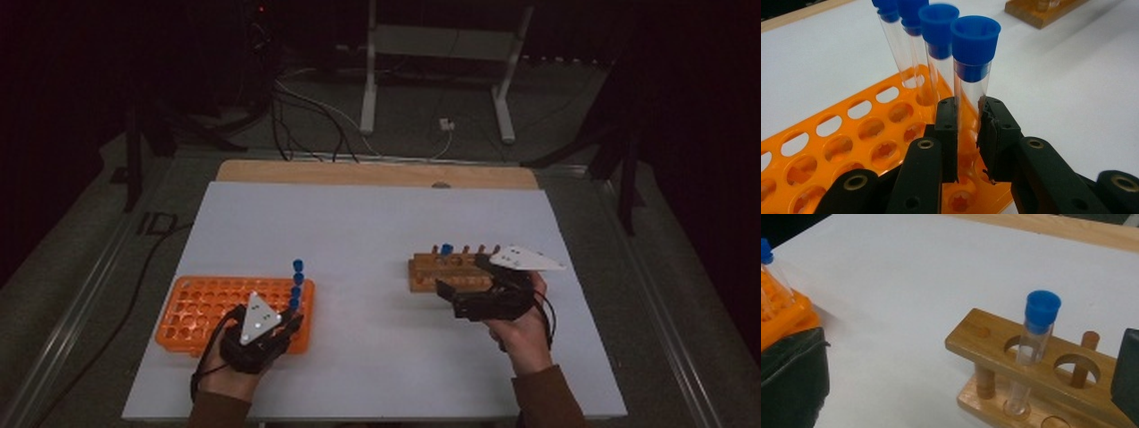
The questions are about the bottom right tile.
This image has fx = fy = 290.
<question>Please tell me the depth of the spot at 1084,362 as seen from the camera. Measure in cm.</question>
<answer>Depth: 16.4 cm.</answer>
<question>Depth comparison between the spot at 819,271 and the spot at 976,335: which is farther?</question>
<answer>The spot at 819,271 is further.</answer>
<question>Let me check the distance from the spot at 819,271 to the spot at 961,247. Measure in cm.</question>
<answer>21.6 cm or so.</answer>
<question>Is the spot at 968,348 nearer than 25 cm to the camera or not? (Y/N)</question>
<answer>Y</answer>
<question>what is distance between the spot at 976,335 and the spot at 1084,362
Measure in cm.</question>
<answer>I get 6.2 cm.</answer>
